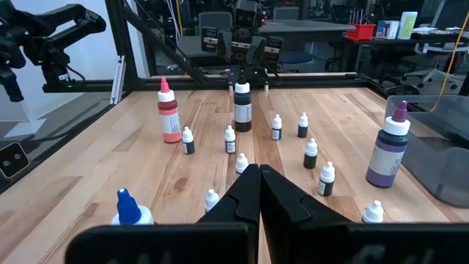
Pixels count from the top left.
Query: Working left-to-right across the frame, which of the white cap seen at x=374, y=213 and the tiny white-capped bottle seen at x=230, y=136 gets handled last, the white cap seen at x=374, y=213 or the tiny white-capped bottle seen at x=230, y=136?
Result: the white cap
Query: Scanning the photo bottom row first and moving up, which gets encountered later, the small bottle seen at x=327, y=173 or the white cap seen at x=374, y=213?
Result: the small bottle
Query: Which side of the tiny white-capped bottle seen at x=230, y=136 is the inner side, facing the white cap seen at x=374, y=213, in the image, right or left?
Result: right
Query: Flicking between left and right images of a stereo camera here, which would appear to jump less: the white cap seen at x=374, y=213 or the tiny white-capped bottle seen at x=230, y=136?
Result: the tiny white-capped bottle
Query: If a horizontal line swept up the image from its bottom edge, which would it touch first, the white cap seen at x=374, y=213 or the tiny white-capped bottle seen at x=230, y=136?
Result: the white cap
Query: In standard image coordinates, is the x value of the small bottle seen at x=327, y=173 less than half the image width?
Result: no
